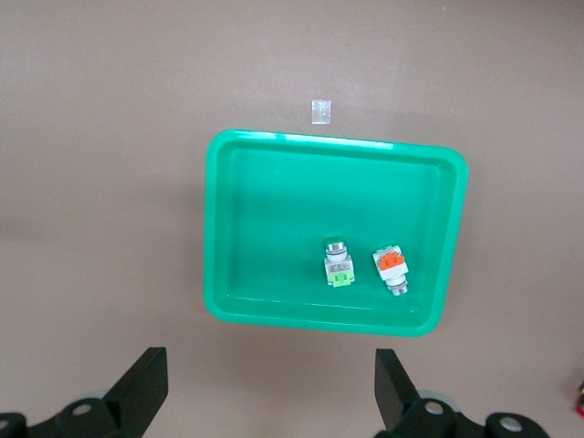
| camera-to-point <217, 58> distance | 44 cm |
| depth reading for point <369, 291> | 52 cm |
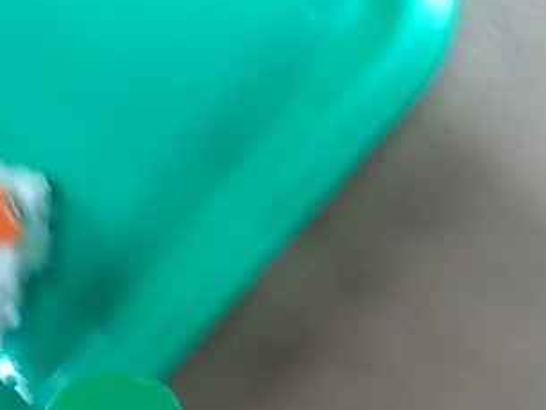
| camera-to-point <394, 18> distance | 21 cm |
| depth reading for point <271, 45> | 22 cm |
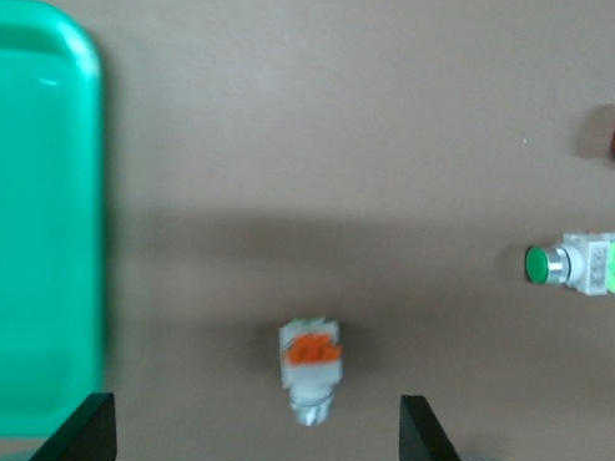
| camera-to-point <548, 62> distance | 31 cm |
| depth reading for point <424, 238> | 34 cm |
